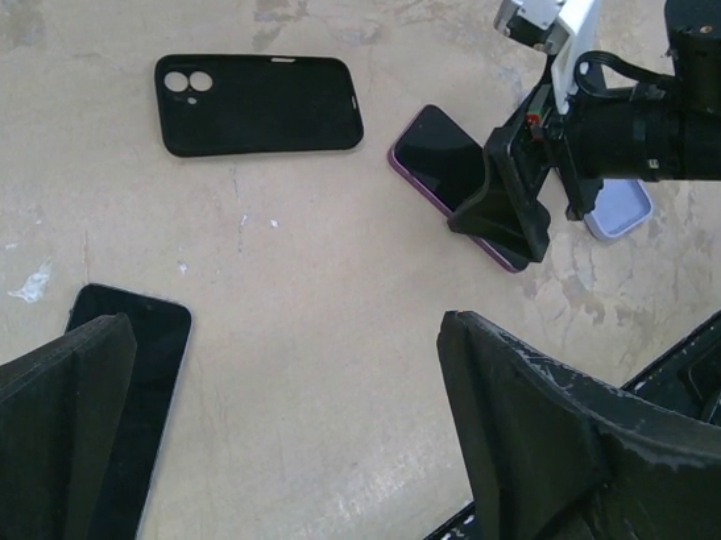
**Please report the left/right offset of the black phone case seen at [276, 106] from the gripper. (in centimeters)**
That's 2.3 cm left.

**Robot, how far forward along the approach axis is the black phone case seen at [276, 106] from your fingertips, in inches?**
Something like 10.6 in.

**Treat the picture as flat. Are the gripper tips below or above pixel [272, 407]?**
In the picture, the gripper tips are above pixel [272, 407].

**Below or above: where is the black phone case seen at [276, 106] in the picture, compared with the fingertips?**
In the picture, the black phone case seen at [276, 106] is above the fingertips.

